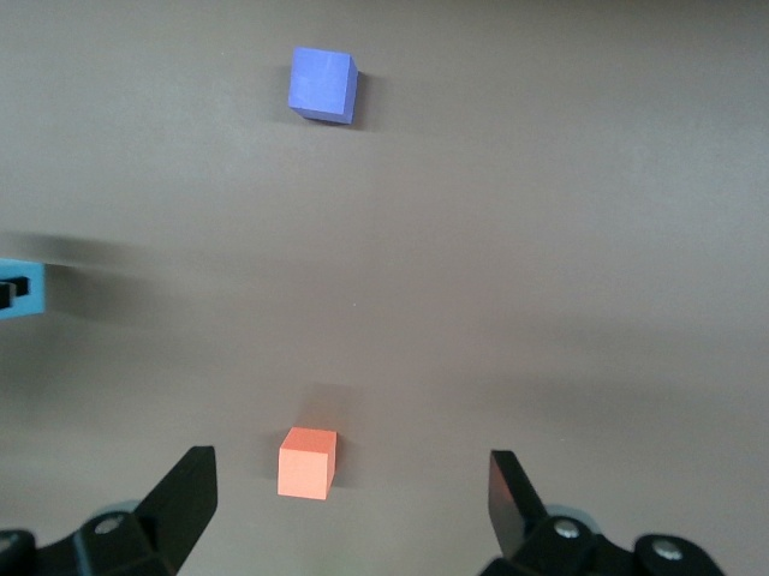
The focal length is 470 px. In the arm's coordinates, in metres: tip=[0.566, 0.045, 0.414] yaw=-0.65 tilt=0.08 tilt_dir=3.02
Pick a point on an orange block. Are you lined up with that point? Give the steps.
Orange block: at (308, 450)
Going straight down, the gripper lands at: (399, 284)
Error right in the image ≈ -0.112 m
Error up in the image ≈ -0.200 m
Image right, in the arm's axes = (cos(yaw), sin(yaw)) = (cos(-0.65), sin(-0.65)) = (0.796, -0.605)
Image up, in the arm's axes = (-sin(yaw), cos(yaw)) = (0.605, 0.796)
Move = error right × image right + error up × image up = -0.112 × (0.796, -0.605) + (-0.200) × (0.605, 0.796) = (-0.210, -0.091) m
New position = tip + move = (0.566, 0.045) + (-0.210, -0.091) = (0.356, -0.046) m
Distance to move = √((-0.210)² + (-0.091)²) = 0.229 m
Lined up (within 0.02 m)? 0.229 ≥ 0.02, so no
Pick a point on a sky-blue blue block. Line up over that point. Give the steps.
Sky-blue blue block: at (325, 77)
Going straight down, the gripper lands at: (399, 284)
Error right in the image ≈ -0.073 m
Error up in the image ≈ 0.227 m
Image right, in the arm's axes = (cos(yaw), sin(yaw)) = (cos(-0.65), sin(-0.65)) = (0.796, -0.605)
Image up, in the arm's axes = (-sin(yaw), cos(yaw)) = (0.605, 0.796)
Move = error right × image right + error up × image up = -0.073 × (0.796, -0.605) + 0.227 × (0.605, 0.796) = (0.079, 0.225) m
New position = tip + move = (0.566, 0.045) + (0.079, 0.225) = (0.645, 0.270) m
Distance to move = √(0.079² + 0.225²) = 0.238 m
Lined up already (within 0.02 m)? 0.238 ≥ 0.02, so no
